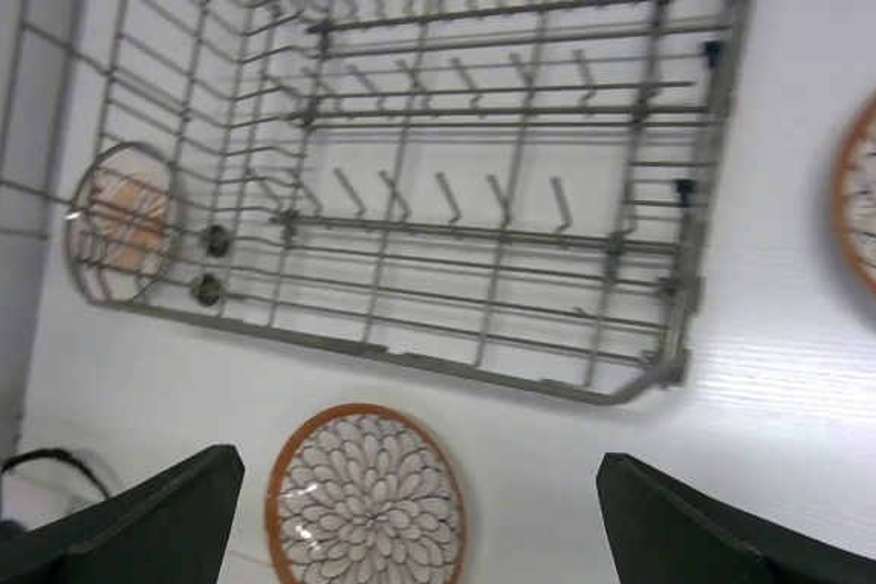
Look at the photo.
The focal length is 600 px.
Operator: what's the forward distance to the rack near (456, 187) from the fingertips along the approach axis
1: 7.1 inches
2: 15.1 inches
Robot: 2
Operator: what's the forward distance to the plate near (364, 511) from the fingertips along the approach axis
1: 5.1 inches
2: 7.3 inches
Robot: 2
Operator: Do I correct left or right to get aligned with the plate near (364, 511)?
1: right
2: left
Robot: 2
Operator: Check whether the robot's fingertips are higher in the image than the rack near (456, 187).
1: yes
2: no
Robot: 2
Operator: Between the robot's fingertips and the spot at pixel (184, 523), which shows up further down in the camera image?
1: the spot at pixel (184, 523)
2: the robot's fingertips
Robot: 1
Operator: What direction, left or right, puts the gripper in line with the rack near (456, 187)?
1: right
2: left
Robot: 1
